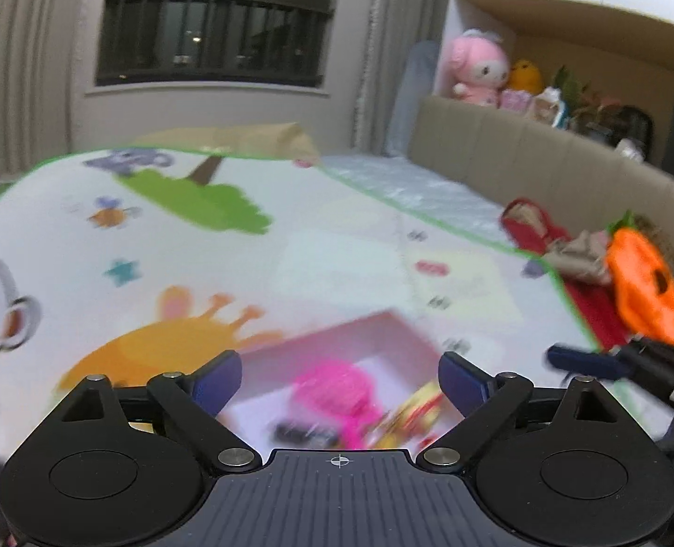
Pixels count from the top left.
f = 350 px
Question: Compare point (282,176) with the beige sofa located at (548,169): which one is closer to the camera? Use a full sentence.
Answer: Between point (282,176) and the beige sofa located at (548,169), the one closer to the camera is point (282,176).

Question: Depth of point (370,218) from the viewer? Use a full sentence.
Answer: Relative to the camera, point (370,218) sits at a depth of 0.675 m.

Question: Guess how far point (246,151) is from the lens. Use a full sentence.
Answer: The depth of point (246,151) is 0.768 m.

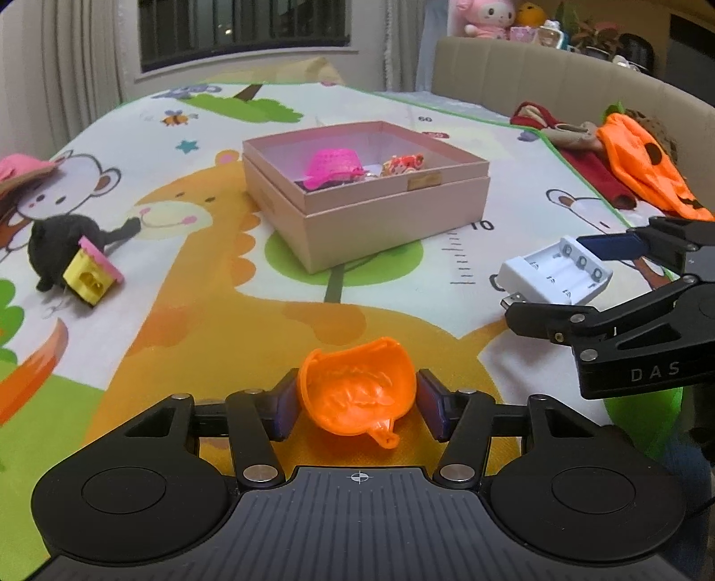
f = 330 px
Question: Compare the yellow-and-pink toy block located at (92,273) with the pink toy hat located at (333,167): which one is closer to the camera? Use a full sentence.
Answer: Between the yellow-and-pink toy block located at (92,273) and the pink toy hat located at (333,167), the one closer to the camera is the yellow-and-pink toy block.

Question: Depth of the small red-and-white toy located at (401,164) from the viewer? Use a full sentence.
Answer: Relative to the camera, the small red-and-white toy located at (401,164) sits at a depth of 0.349 m.

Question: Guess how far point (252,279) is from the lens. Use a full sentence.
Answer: The depth of point (252,279) is 0.249 m.

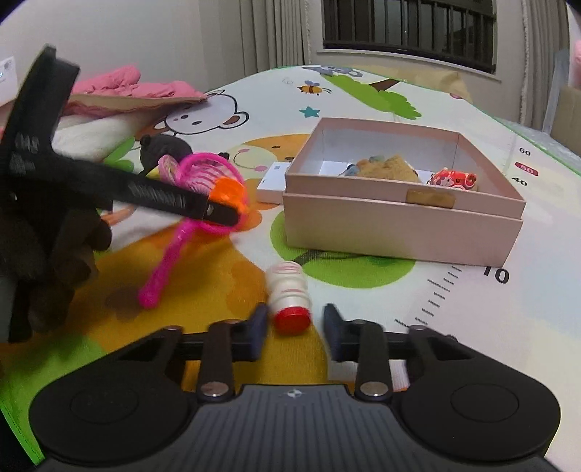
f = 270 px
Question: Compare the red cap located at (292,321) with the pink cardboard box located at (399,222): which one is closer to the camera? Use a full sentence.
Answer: Between the red cap located at (292,321) and the pink cardboard box located at (399,222), the one closer to the camera is the red cap.

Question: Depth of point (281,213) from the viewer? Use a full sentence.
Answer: Relative to the camera, point (281,213) sits at a depth of 0.271 m.

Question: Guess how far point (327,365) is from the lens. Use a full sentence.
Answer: The depth of point (327,365) is 0.139 m.

